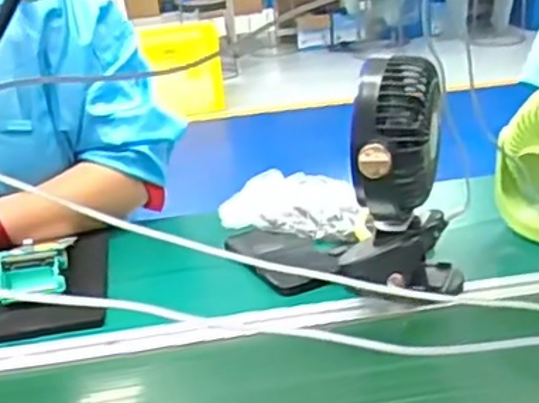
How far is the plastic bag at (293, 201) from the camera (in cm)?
97.7
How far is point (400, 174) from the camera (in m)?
0.708
